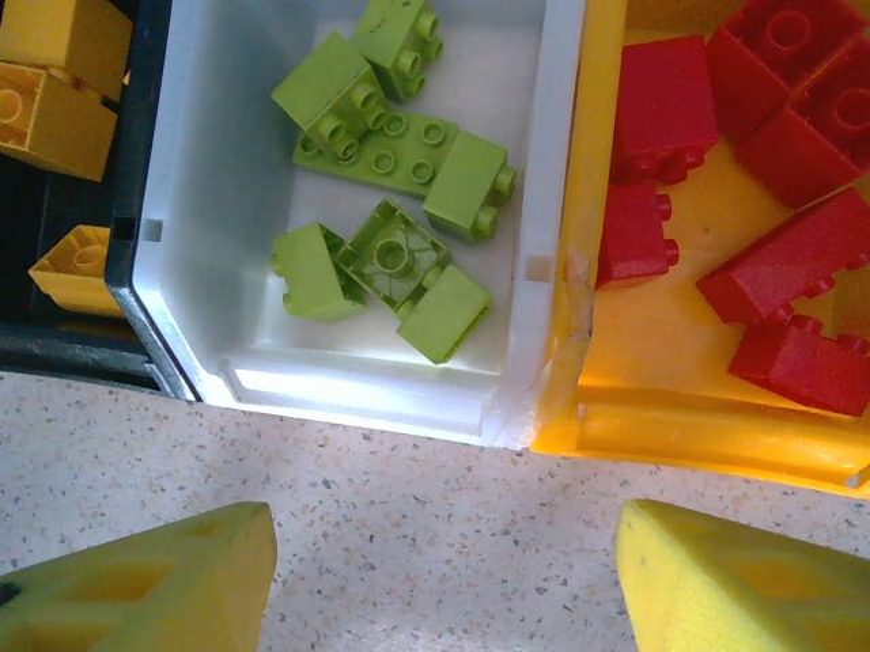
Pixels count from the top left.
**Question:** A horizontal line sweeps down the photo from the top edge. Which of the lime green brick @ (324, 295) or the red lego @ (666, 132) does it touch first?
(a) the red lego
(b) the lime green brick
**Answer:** a

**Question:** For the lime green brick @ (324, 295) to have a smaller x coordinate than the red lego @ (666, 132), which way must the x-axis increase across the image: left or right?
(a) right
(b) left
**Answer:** a

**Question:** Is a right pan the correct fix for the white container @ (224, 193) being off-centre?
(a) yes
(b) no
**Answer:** b

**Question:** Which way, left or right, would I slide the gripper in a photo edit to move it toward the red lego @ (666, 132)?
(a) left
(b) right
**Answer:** b

